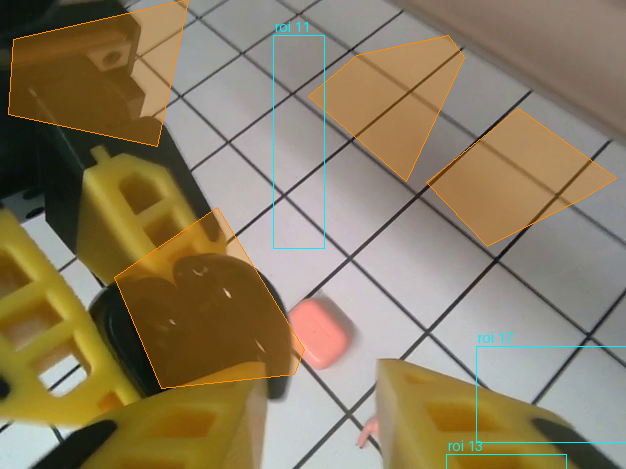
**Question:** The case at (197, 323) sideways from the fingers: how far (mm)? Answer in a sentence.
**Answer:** It comes to 33 mm to the left.

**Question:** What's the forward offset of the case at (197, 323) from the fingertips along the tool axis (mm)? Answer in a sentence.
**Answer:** The case at (197, 323) is 13 mm ahead.

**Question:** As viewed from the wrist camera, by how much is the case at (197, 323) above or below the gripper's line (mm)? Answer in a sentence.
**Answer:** Shift 7 mm up to line up.

